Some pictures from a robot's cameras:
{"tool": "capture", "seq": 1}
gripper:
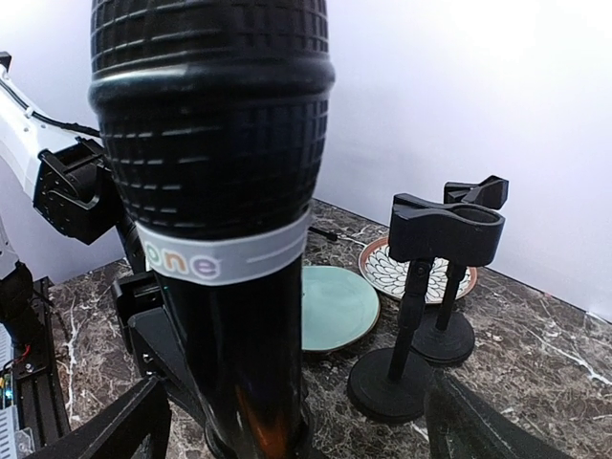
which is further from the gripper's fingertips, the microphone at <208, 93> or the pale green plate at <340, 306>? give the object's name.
pale green plate
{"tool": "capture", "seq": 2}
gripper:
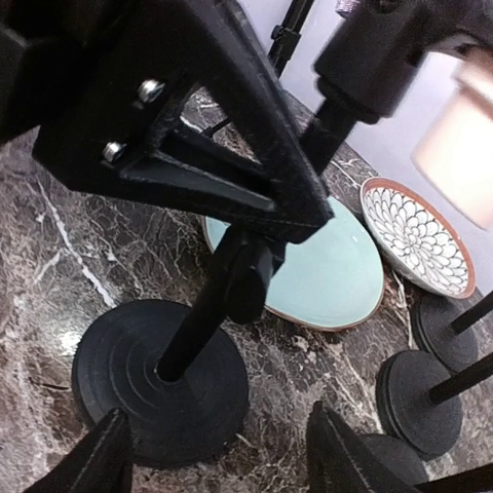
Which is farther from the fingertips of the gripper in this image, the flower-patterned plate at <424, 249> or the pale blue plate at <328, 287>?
flower-patterned plate
